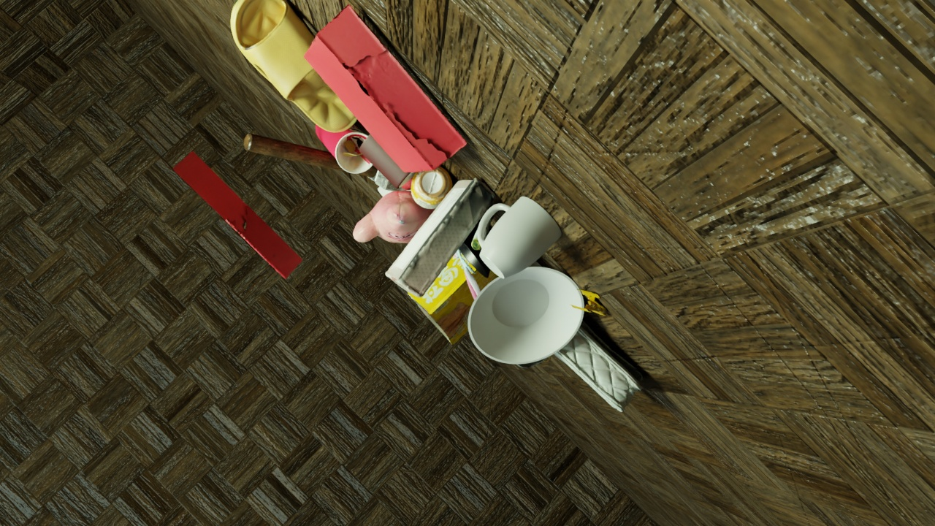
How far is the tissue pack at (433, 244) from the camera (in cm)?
95.7
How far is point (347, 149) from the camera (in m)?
1.173
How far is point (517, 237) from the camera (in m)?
0.818
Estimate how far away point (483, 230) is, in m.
0.934
